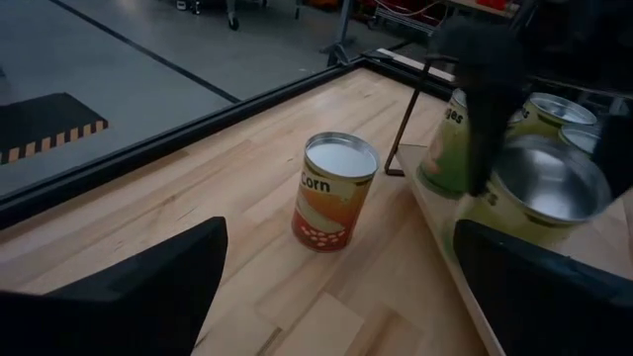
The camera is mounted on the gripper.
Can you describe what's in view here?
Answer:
A can labelled Corn stands on a light wooden tabletop with a black edge, and several more cans are grouped on a wooden board or shelf to the right. Dark gripper parts show in the foreground. Behind the table is a grey workshop-like floor with a black mat that has a striped edge.
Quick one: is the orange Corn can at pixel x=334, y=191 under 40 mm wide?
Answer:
No.
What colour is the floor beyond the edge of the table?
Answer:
The floor is grey.
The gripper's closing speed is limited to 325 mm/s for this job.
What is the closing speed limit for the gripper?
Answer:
The gripper's closing speed is limited to 325 mm/s.
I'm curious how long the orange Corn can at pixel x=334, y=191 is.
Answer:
118 mm.
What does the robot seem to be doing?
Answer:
It seems to be handling food cans, perhaps placing them on or taking them off the wooden board or shelf.
